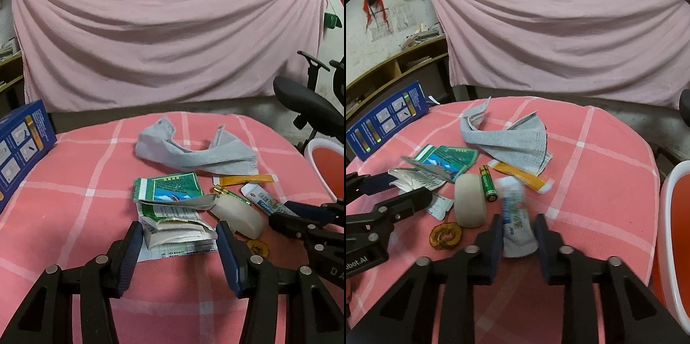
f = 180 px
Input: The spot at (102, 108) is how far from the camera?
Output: ~35.6 inches.
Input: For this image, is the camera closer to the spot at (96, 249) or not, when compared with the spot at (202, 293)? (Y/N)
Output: N.
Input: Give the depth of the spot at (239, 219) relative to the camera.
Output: ~5.2 inches.
